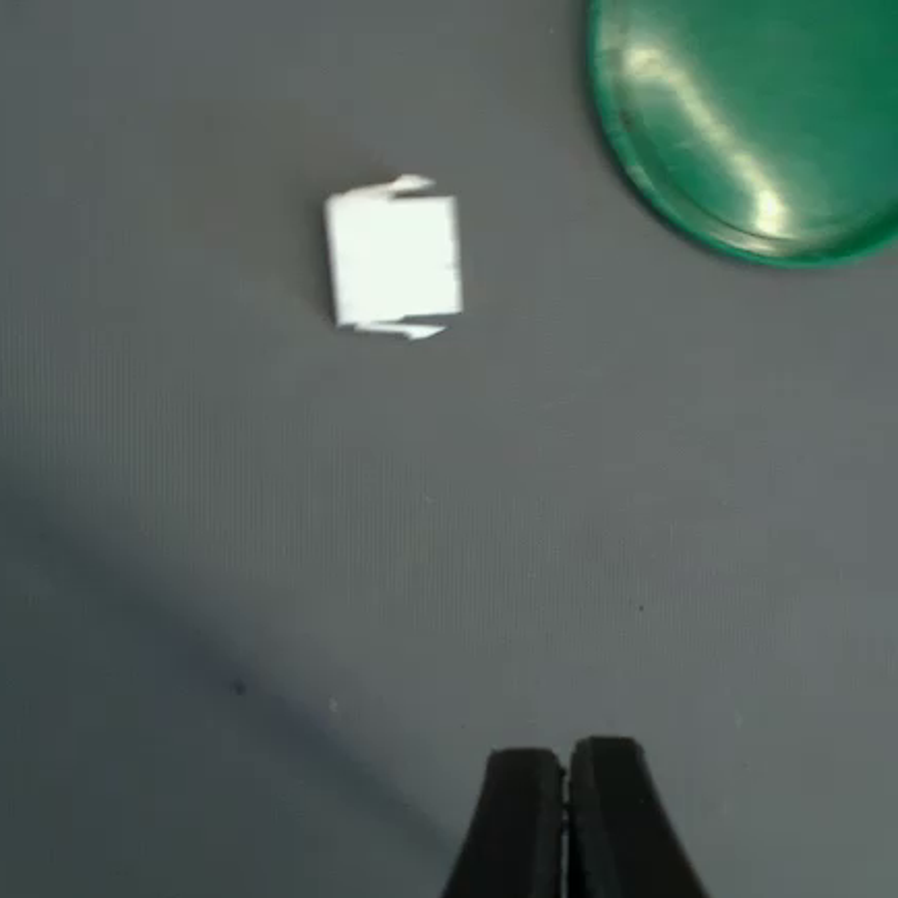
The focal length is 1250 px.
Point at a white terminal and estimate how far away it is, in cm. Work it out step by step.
Location: (392, 263)
Opposite edges: (388, 182), (398, 335)
Size in pixels = √((398 − 388)² + (335 − 182)²) = 153 px
True size ≈ 3.0 cm
Depth = focal length × true size ÷ size in pixels = 1250 × 3.0 ÷ 153 = 24.5 cm
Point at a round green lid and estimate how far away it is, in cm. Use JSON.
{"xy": [791, 116], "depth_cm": 26.7}
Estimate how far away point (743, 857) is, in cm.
28.7
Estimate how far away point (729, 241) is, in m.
0.27
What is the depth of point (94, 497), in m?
0.25
